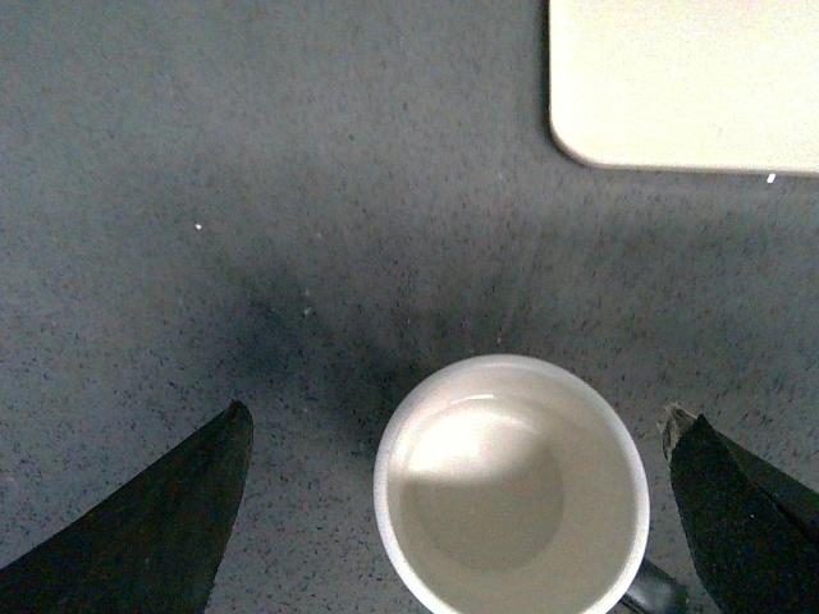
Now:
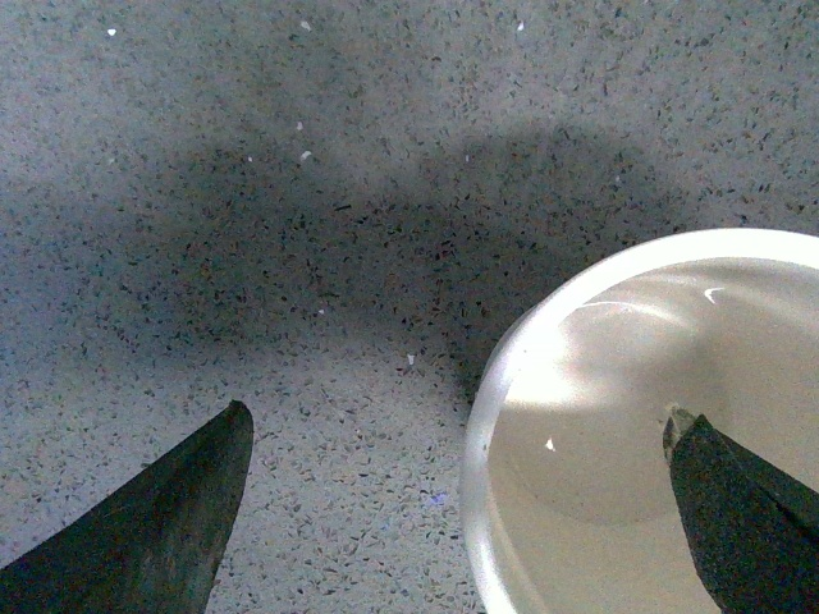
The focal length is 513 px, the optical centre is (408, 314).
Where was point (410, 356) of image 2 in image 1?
[360, 444]
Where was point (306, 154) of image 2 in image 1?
[308, 309]
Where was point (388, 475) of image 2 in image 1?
[337, 528]
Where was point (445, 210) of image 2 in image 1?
[392, 351]
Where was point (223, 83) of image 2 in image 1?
[263, 263]
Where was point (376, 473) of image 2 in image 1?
[329, 527]
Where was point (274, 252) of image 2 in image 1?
[279, 368]
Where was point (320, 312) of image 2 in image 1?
[304, 410]
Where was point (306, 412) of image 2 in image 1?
[285, 479]
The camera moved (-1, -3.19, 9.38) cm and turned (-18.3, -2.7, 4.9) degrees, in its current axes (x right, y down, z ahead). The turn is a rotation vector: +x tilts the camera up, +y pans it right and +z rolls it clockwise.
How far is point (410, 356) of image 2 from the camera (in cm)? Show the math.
Match in image 1: (360, 444)
Lens distortion: small
Without the rotation = (360, 444) rotated by (18.3, 2.7, -4.9) degrees = (390, 280)
Parallax in y = 280 − 356 = -76 px
Pixels from centre = 280 − 314 = -34 px
Depth = (focal length × move down − pixels from centre × move ahead) ÷ parallax = (513 × (-3.19) − (-34) × 9.38) ÷ (-76) = (-1636.47 − (-318.92)) ÷ (-76) = -1317.55 ÷ (-76) = 17.3 cm
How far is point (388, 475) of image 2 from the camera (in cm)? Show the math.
Match in image 1: (337, 528)
Lens distortion: small
Without the rotation = (337, 528) rotated by (18.3, 2.7, -4.9) degrees = (376, 356)
Parallax in y = 356 − 475 = -119 px
Pixels from centre = 356 − 314 = 42 px
Depth = (focal length × move down − pixels from centre × move ahead) ÷ parallax = (513 × (-3.19) − 42 × 9.38) ÷ (-119) = (-1636.47 − 393.96) ÷ (-119) = -2030.43 ÷ (-119) = 17.1 cm
